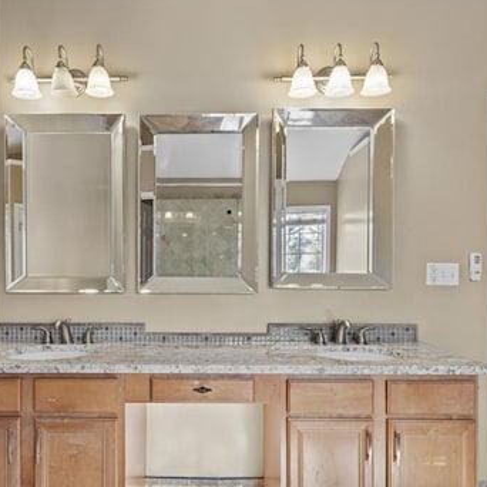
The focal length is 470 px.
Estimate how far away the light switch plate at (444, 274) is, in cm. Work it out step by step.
Edges: (425, 274), (459, 274)
Real span ≈ 17.9 cm
Span in the image = 459 - 425 = 34 px
Depth = focal length × real span / span in the image = 470 × 17.9 / 34 = 247.4 cm
